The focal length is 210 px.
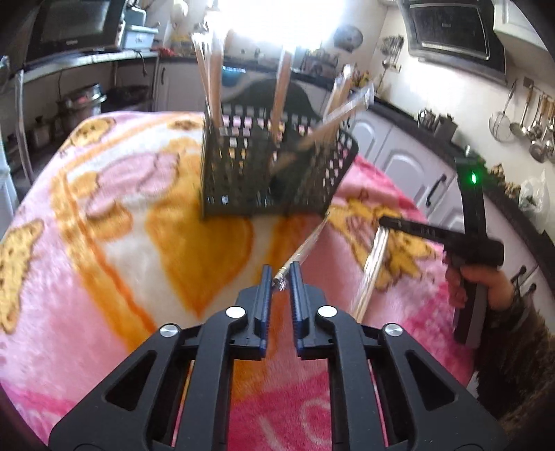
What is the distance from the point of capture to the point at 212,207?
0.233m

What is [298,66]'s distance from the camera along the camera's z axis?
160.5 cm

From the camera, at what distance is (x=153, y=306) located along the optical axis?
0.147 meters

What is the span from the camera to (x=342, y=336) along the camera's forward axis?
61mm

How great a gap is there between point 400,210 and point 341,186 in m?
0.155

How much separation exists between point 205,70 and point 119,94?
127.0 centimetres

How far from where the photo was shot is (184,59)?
3.445 feet

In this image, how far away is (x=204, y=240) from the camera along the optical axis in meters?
0.217

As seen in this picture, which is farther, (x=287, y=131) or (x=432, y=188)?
(x=432, y=188)

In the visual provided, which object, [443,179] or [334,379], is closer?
[334,379]

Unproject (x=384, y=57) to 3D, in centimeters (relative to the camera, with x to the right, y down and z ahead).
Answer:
(101.4, -154.3, 137.9)

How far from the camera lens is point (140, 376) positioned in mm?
43

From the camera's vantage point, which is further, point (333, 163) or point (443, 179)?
point (443, 179)

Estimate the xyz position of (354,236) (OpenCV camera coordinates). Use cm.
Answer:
(11.0, 2.1, 29.1)

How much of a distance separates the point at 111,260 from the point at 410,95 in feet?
6.130

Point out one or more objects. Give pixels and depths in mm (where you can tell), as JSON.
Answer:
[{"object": "dark grey lattice utensil holder", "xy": [274, 173], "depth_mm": 232}, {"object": "wall", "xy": [475, 118]}]

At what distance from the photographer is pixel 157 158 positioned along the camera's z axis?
310 millimetres

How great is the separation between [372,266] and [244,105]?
25.3 cm
